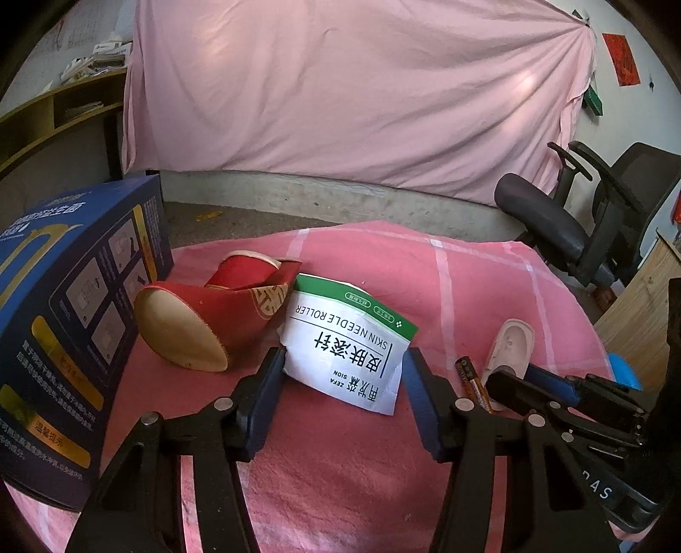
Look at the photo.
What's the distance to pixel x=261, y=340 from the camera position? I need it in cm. Estimated at 12.3 cm.
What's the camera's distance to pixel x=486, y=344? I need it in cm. Close to 15.2 cm.
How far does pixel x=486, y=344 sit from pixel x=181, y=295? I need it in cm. roughly 17.3 cm
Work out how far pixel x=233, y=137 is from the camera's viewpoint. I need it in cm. I'd say 82.1 cm.
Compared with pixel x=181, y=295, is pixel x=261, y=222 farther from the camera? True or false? true
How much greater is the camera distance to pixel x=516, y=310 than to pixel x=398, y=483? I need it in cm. Just about 8.9 cm.
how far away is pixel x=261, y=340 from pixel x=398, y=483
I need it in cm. Somewhere around 9.3 cm.
